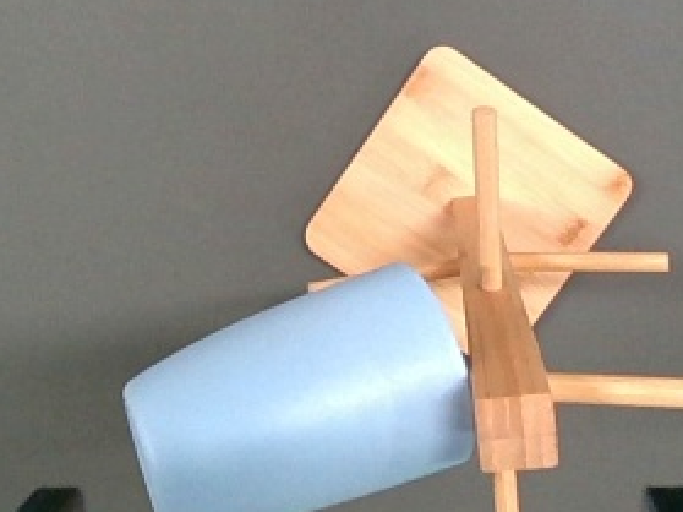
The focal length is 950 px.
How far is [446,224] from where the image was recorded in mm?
619

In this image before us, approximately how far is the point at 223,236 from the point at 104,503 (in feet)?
0.700

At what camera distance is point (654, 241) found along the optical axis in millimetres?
621

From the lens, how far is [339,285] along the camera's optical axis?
13.95 inches

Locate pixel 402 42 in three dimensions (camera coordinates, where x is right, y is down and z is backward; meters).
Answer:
(0.040, -0.138, -0.606)

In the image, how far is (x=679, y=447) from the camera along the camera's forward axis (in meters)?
0.651

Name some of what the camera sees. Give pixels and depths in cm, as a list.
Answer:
- post [505, 376]: 31.8 cm
- cup [307, 429]: 31.4 cm

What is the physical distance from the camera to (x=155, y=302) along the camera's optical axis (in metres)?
0.659

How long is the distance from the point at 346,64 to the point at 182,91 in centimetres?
11.0

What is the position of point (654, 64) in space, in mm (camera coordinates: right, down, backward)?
(203, -124, -595)

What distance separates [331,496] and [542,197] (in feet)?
1.106

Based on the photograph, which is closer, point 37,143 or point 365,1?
point 365,1

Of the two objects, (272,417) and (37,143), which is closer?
(272,417)

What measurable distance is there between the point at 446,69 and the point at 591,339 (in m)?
0.208

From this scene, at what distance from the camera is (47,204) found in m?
0.651

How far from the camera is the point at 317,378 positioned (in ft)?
1.040

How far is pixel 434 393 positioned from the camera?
318 mm

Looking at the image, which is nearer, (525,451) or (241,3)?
(525,451)
